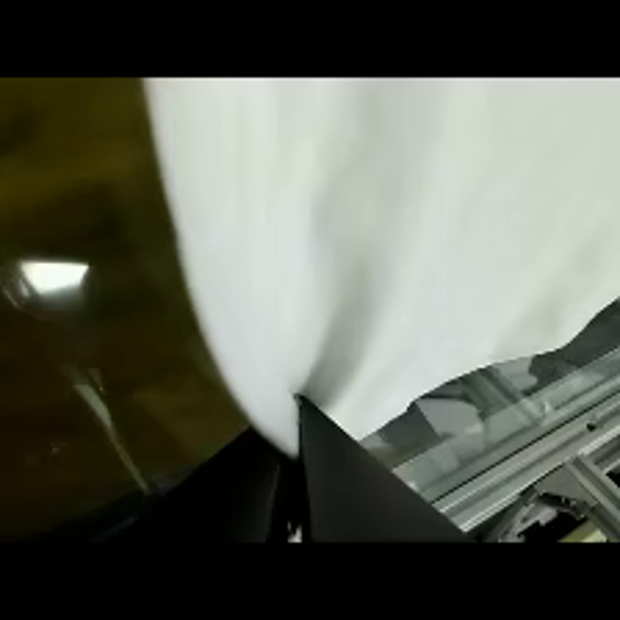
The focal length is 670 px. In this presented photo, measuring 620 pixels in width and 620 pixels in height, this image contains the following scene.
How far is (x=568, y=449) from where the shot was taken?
42.5 cm

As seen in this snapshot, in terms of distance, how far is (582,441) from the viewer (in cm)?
42.8

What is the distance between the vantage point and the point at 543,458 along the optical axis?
420mm
